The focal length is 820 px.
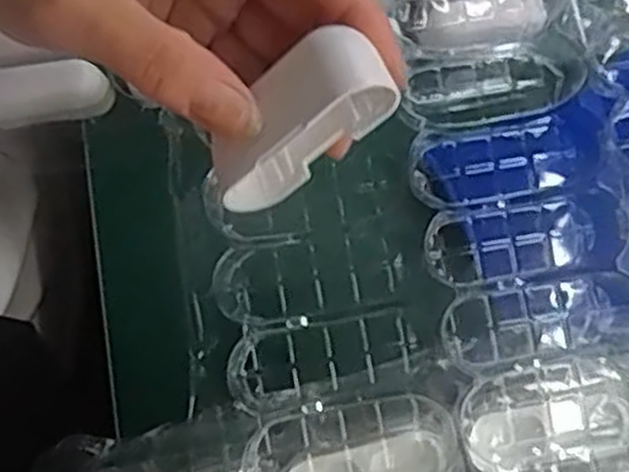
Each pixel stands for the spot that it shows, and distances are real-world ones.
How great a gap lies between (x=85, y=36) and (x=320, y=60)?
0.065 meters

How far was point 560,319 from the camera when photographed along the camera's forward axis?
0.315 meters

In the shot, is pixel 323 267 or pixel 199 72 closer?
pixel 199 72

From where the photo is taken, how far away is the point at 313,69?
8.80 inches

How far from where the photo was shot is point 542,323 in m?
0.315

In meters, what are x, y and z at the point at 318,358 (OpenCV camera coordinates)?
(0.002, 0.046, 0.310)

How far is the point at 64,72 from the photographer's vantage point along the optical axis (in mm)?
397

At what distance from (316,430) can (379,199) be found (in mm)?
91

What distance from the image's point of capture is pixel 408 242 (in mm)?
315

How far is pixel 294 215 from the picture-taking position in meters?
0.314

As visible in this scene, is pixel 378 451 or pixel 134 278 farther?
pixel 134 278

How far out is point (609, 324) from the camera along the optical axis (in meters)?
0.316

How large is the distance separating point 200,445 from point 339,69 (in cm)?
18.4

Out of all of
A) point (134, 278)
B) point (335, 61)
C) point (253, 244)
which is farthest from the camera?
point (134, 278)

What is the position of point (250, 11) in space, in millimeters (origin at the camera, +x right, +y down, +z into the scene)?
(-21, -74, 266)

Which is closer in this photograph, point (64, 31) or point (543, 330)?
point (64, 31)

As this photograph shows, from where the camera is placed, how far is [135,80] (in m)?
0.227

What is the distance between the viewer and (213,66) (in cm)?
23.1

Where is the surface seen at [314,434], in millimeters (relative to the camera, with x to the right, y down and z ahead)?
(0, 74, 308)

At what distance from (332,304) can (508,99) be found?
0.108 metres

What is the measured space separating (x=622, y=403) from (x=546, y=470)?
4.0cm

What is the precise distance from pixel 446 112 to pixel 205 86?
4.93 inches

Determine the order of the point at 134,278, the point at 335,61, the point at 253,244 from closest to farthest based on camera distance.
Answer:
the point at 335,61 → the point at 253,244 → the point at 134,278
